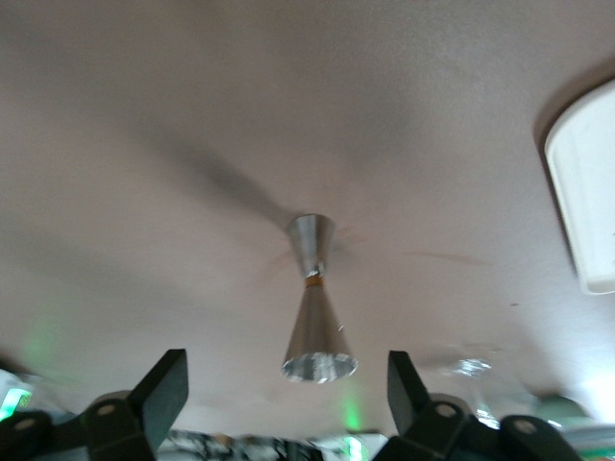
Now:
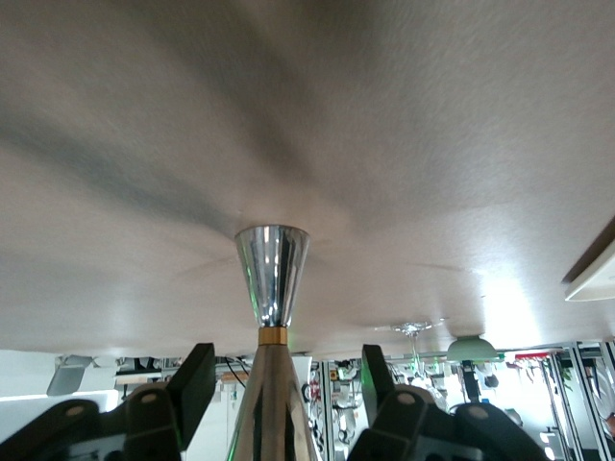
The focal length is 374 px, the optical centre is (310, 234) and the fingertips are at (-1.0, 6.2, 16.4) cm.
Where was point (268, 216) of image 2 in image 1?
[306, 205]
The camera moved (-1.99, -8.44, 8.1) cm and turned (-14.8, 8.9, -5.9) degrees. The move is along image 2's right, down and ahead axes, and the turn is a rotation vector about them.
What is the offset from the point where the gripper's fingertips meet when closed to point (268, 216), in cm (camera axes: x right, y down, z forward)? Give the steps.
In image 1: (306, 205)
Lens distortion: small
Without the rotation = (306, 205) rotated by (14.8, -8.9, 5.9) degrees = (254, 99)
Shift in y = 99 - 216 = -117 px
Pixels from centre = 99 - 234 = -135 px
Depth = (focal length · move down - pixels from centre · move ahead) / shift = (374 · (-8.44) - (-135) · 8.1) / (-117) = (-3156.56 - (-1093.5)) / (-117) = -2063.06 / (-117) = 17.6 cm
Right of the camera = (x - centre x) · depth / focal length = (268 - 310) · 17.6 / 374 = -2.0 cm
Down from the camera = (y - centre y) · depth / focal length = (216 - 234) · 17.6 / 374 = -0.8 cm
From the fingertips = (right, down, depth) - fingertips = (-2.0, -0.8, 17.6) - (-1.0, 6.2, 16.4) = (-1.0, -7.0, 1.2) cm
Between the fingers? no
